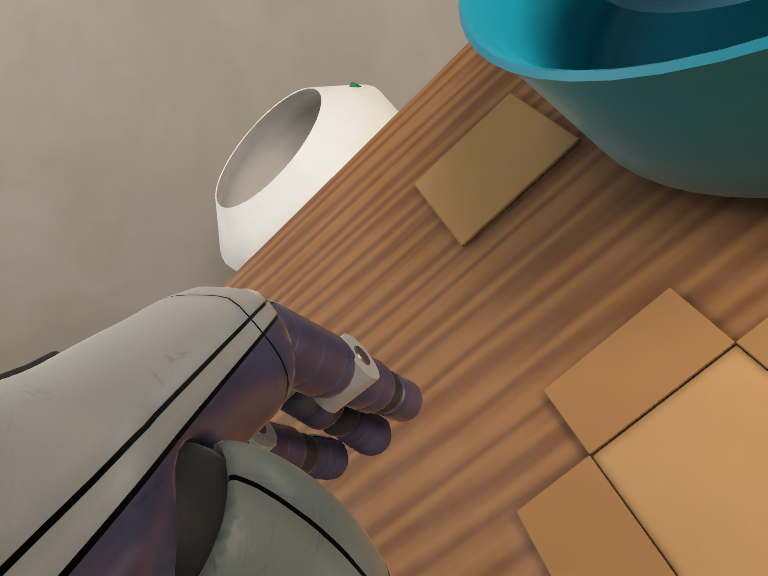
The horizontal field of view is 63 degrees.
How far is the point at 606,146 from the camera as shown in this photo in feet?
1.325

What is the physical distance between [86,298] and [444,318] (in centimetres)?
202.1

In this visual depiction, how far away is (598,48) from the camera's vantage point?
20.80 inches

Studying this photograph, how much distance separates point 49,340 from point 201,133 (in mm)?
961

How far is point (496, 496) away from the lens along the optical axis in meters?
0.385

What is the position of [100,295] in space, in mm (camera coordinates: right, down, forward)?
(-1008, 27, 2206)

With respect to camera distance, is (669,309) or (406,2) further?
(406,2)

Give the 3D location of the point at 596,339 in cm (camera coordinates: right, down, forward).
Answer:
(13.7, 3.3, 39.9)

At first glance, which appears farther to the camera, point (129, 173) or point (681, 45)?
point (129, 173)

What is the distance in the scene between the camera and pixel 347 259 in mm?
648

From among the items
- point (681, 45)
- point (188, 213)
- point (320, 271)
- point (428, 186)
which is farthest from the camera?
point (188, 213)

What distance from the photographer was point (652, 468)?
0.330 metres

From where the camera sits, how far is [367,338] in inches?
21.83

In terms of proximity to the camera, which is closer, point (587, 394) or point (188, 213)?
point (587, 394)

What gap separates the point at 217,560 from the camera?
0.243 feet

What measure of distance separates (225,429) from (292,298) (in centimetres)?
59.1

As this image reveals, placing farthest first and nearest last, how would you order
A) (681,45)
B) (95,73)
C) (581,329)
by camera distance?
1. (95,73)
2. (681,45)
3. (581,329)

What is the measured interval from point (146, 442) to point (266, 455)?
0.018m

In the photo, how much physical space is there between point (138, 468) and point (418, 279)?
48.7 centimetres

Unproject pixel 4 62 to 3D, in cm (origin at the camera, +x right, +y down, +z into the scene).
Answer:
(-106.3, -63.2, 173.9)

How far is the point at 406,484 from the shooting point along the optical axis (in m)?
0.437

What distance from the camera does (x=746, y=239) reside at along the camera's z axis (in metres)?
0.368
